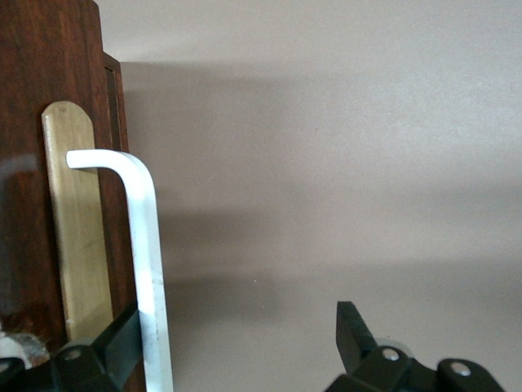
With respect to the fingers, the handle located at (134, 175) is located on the left.
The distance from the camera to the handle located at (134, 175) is 0.130 metres.
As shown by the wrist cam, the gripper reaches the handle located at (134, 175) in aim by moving up.
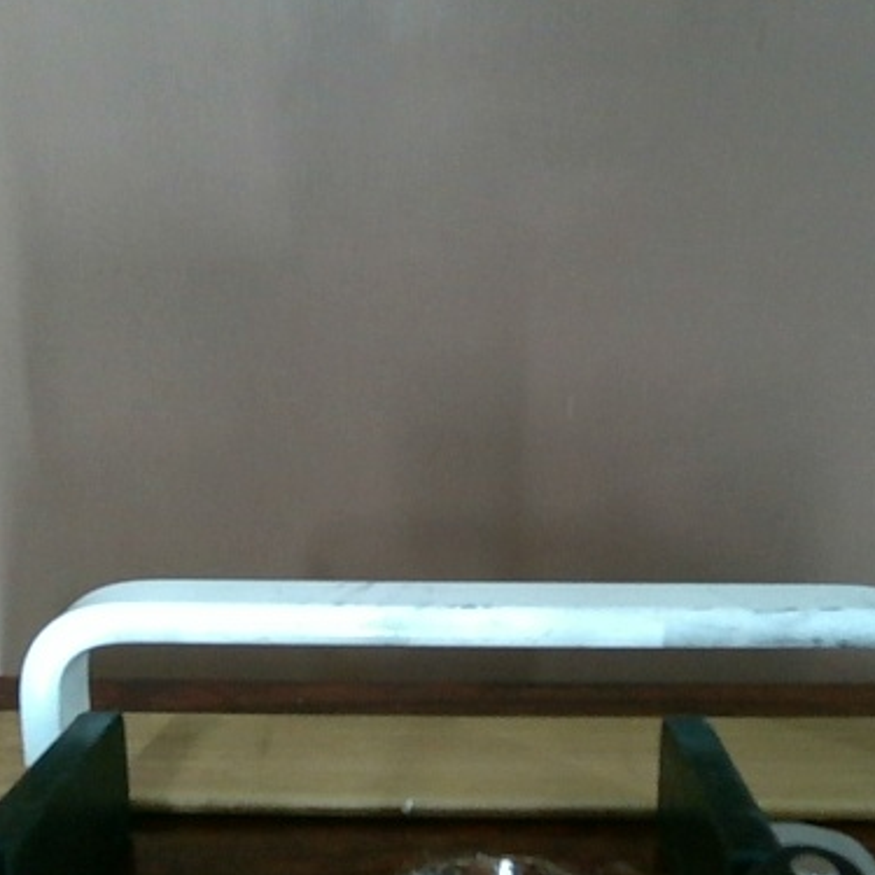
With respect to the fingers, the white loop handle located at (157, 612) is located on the left.
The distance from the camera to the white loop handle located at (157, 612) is 0.167 metres.
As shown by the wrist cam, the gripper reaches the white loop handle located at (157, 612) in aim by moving up.
